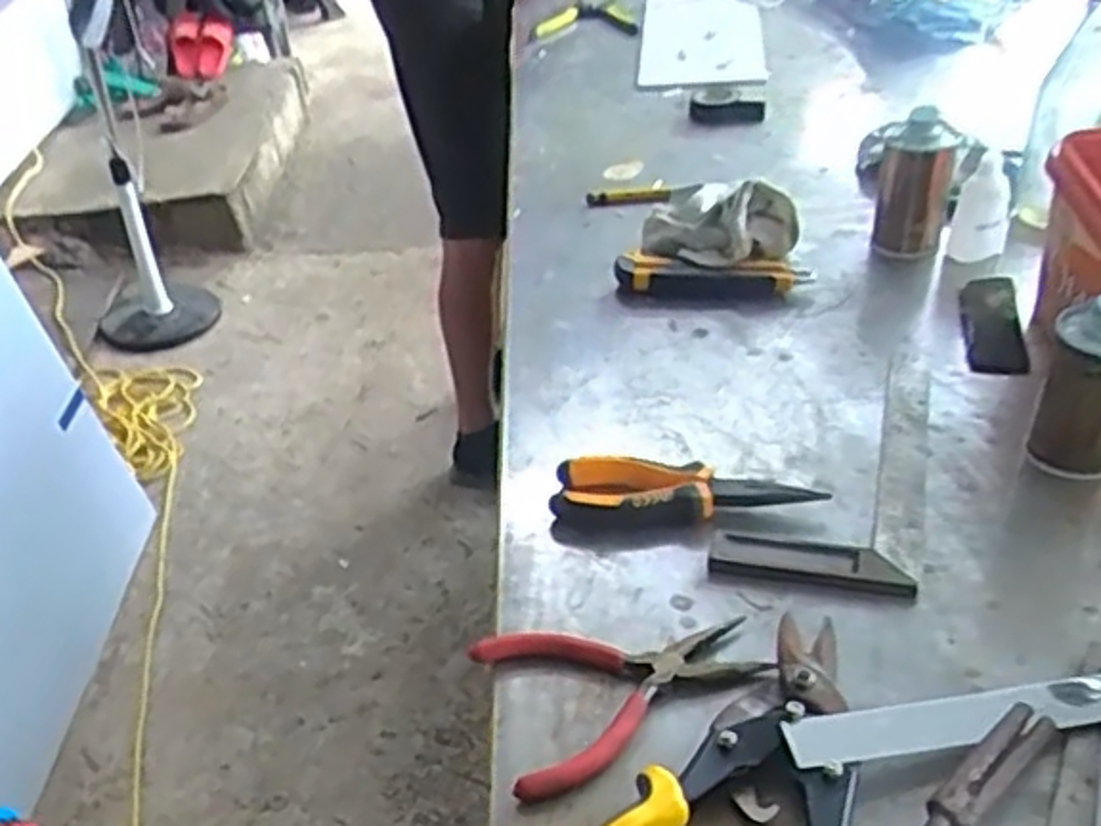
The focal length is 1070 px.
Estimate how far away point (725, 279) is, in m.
0.82
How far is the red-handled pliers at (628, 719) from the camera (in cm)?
54.2
